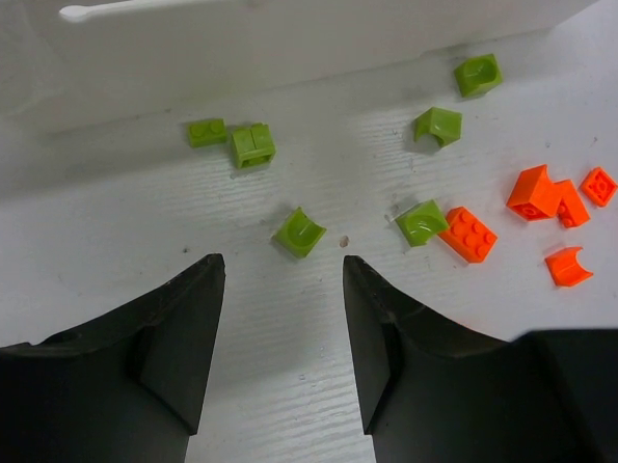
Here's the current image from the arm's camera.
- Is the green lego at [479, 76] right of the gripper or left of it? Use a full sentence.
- Compared with the jaws, the green lego at [479, 76] is off to the right.
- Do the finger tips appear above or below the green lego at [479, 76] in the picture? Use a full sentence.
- The finger tips appear below the green lego at [479, 76] in the picture.
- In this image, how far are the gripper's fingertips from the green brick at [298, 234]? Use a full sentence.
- Right now, the green brick at [298, 234] is 2.6 centimetres from the gripper tips.
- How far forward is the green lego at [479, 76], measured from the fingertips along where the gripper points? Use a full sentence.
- Along where the gripper points, the separation between its tips and the green lego at [479, 76] is 10.4 centimetres.
